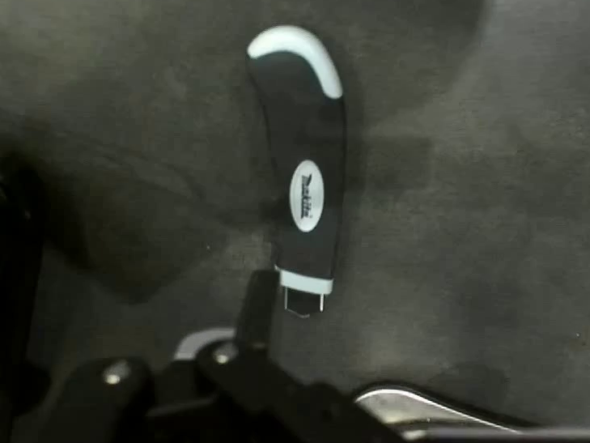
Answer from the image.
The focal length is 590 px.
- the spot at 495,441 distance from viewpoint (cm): 9
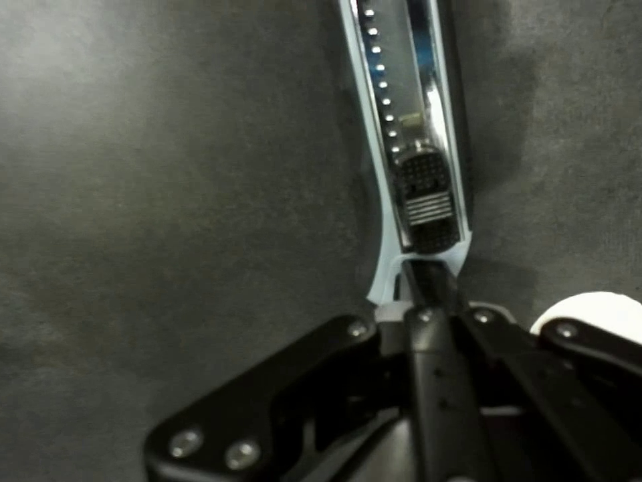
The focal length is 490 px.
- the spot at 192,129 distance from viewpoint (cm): 17
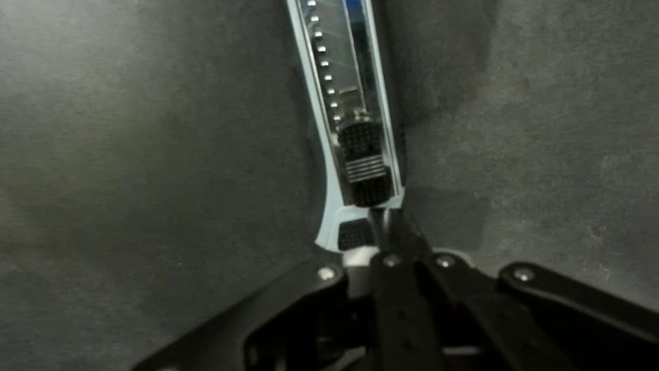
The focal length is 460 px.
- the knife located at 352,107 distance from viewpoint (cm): 16
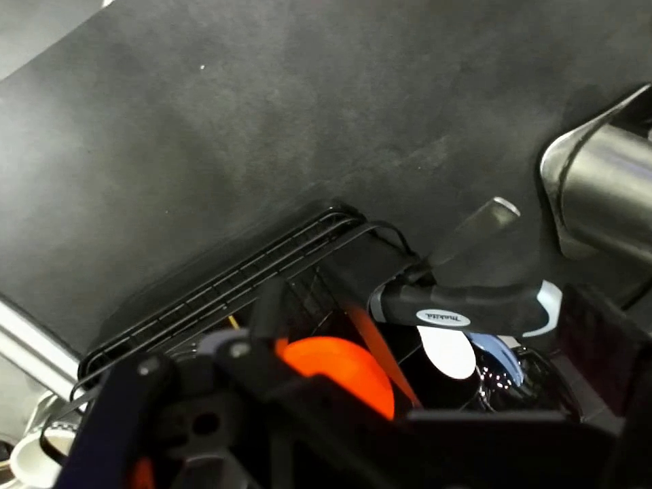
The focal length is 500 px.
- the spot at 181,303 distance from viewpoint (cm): 44
